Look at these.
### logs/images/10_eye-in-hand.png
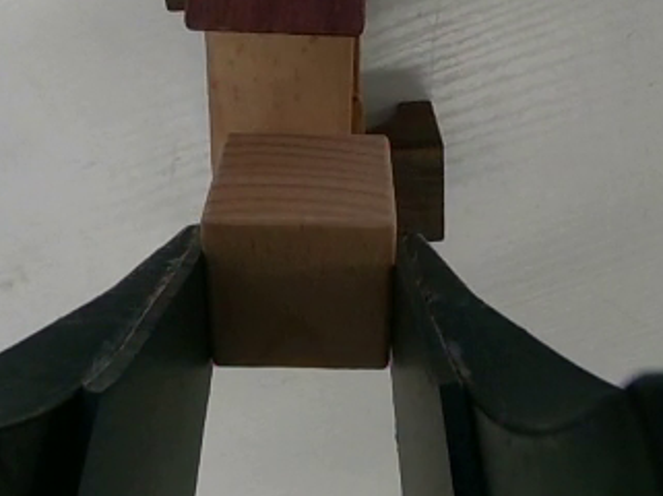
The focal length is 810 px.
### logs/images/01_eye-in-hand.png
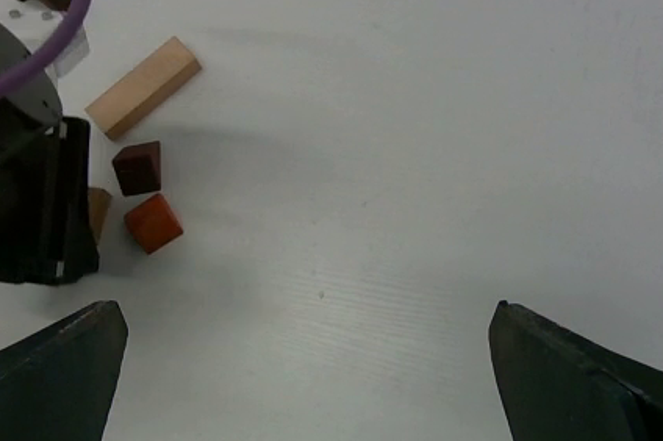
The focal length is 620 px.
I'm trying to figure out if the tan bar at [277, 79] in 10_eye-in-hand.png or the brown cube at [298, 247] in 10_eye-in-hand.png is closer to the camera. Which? The brown cube is nearer the lens.
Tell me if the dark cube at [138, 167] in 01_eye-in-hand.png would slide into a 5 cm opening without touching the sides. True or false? true
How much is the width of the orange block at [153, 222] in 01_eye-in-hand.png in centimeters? I'd put it at 3 cm.
